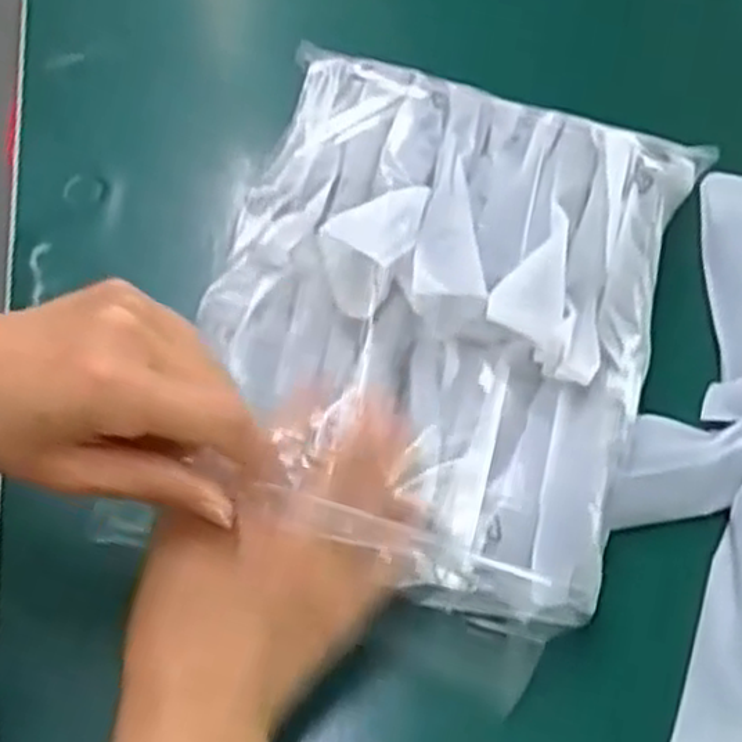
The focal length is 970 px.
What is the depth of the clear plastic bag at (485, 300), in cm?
45.6
